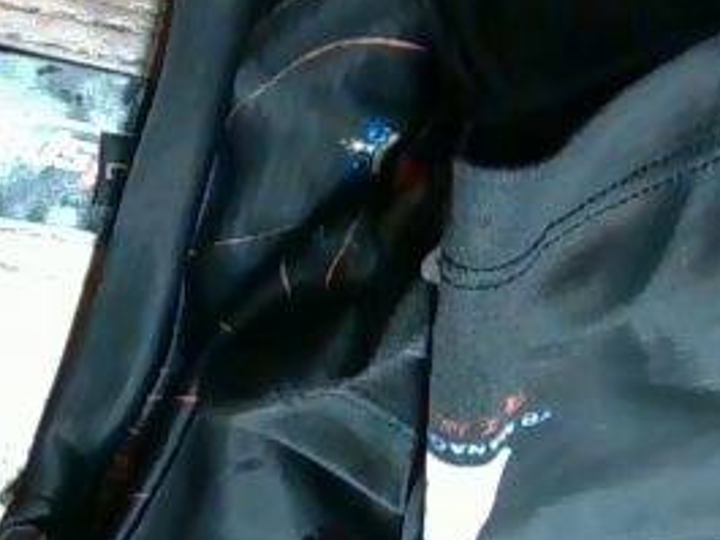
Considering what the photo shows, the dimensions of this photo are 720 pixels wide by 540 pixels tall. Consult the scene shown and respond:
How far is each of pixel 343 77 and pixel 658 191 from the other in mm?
55

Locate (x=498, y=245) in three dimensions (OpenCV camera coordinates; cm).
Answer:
(2.1, -0.4, 14.5)

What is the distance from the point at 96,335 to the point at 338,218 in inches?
1.98

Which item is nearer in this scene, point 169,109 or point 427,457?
point 169,109

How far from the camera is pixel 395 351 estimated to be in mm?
153

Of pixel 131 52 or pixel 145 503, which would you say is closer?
pixel 131 52

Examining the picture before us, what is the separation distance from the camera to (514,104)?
0.150 meters

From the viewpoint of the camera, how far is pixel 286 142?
150mm

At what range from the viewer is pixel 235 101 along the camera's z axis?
145 millimetres

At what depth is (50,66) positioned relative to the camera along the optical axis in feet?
0.438

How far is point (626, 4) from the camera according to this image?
0.148 metres

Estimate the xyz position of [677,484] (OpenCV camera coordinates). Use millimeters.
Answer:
(63, 44, 198)

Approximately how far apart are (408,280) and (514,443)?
41 mm

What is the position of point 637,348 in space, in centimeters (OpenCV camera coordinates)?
(4.8, 1.4, 17.2)

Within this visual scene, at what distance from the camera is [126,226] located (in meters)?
0.151

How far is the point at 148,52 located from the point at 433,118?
0.161 ft

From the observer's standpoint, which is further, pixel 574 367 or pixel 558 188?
pixel 574 367

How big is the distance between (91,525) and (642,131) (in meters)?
0.131

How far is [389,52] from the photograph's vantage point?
0.146 meters

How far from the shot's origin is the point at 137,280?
0.156 m

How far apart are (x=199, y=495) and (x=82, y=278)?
0.054 meters
